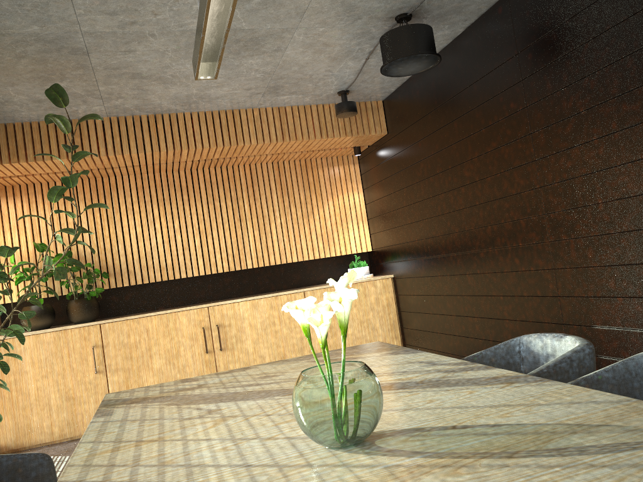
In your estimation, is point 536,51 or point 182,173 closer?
point 536,51

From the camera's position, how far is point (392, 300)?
7448mm

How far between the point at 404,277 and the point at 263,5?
401 cm

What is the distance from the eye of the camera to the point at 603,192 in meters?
3.84

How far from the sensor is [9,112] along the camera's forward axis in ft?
18.3

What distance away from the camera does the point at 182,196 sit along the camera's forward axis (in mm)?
7602

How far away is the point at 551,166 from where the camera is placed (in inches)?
169

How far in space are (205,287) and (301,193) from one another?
1.86 m

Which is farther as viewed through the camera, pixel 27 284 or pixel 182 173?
pixel 182 173

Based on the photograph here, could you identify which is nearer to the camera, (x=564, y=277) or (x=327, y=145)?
(x=564, y=277)

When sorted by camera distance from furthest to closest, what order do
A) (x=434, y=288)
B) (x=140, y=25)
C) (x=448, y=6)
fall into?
(x=434, y=288), (x=448, y=6), (x=140, y=25)

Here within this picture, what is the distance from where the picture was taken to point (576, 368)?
2.74m

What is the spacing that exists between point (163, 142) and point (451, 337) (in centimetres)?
390

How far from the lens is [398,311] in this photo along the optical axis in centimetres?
747

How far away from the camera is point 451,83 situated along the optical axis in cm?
551

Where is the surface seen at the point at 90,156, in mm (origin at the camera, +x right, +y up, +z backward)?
(-2518, 919, -6059)

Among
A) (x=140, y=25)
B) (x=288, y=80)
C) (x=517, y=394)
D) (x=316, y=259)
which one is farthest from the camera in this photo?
(x=316, y=259)

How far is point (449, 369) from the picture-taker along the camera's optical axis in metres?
2.64

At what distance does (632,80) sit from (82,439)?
368 cm

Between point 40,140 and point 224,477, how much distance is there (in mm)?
5421

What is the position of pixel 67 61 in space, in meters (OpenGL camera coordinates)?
(-2.10, 1.48, -4.61)

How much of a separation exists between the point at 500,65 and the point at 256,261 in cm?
413

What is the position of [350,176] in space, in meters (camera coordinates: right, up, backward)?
(0.42, 0.95, -8.15)
